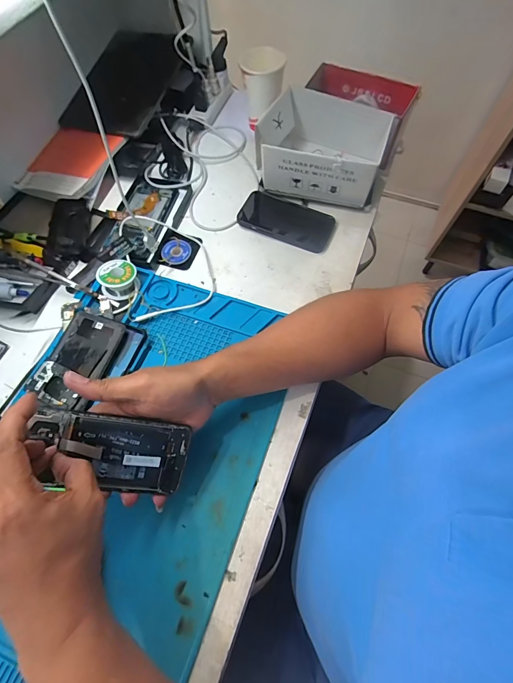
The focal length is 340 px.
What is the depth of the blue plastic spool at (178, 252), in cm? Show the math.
Edge pixels: (160, 252), (191, 252)
Physical size parallel to the image plane: about 4.9 cm
Apparent size = 191 - 160 = 31 px
Depth = focal length * physical size / apparent size = 340 * 4.9 / 31 = 53.7 cm
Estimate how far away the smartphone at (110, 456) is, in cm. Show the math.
Edge pixels: (27, 438), (186, 457)
Physical size parallel to the image plane: about 15.9 cm
Apparent size = sqrt((186 - 27)^2 + (457 - 438)^2) = 160 px
Depth = focal length * physical size / apparent size = 340 * 15.9 / 160 = 33.8 cm
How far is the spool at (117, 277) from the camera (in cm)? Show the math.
Edge pixels: (95, 280), (137, 280)
Physical size parallel to the image plane: about 6.0 cm
Apparent size = 137 - 95 = 42 px
Depth = focal length * physical size / apparent size = 340 * 6.0 / 42 = 48.6 cm
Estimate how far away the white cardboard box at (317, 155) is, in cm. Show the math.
Edge pixels: (255, 130), (379, 166)
Physical size parallel to the image plane: about 20.8 cm
Apparent size = sqrt((379 - 255)^2 + (166 - 130)^2) = 129 px
Depth = focal length * physical size / apparent size = 340 * 20.8 / 129 = 54.8 cm
